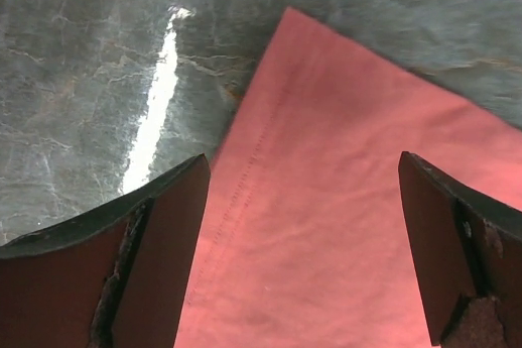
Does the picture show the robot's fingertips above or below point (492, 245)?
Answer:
above
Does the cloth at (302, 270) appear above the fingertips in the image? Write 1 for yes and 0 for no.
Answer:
0
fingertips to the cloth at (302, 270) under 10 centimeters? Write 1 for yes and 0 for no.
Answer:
1
